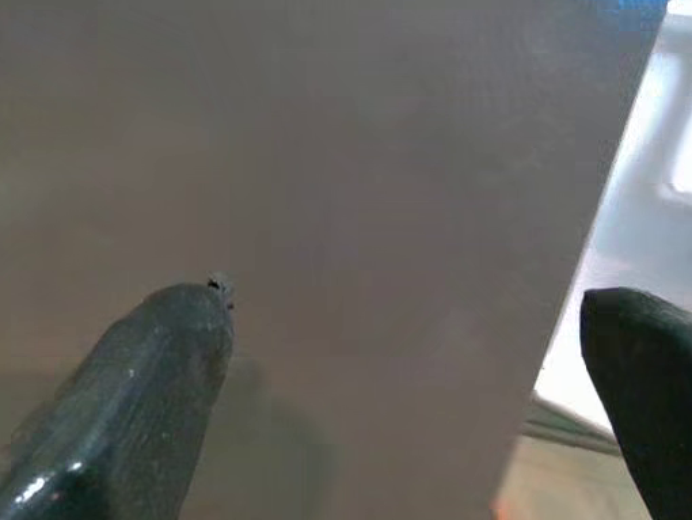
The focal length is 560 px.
How big is the depth gap between the point at <90, 247> and the point at <173, 26> in inches? Format: JSON
Answer:
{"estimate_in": 1.8}
How big is the depth gap between the point at <441, 105> and the point at <166, 496> in inches? Format: JSON
Answer:
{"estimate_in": 5.4}
how far is it the point at <599, 156> to the point at <257, 76>
Report lengths in inches. Format: JSON
Answer:
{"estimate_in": 5.3}
Give an estimate of the distance between the point at <166, 496> and the point at <441, 105>. Report lengths in inches. Format: JSON
Answer:
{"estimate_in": 6.8}
Give the depth of the point at <599, 156> relative to the camera. Report lengths in inches. Format: JSON
Answer:
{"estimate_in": 8.3}
Is the point at <257, 76> out past 20 inches from the camera? Format: JSON
Answer:
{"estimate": false}
What distance separates the point at <500, 71> from the camera in inches? Format: JSON
Answer:
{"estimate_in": 8.0}
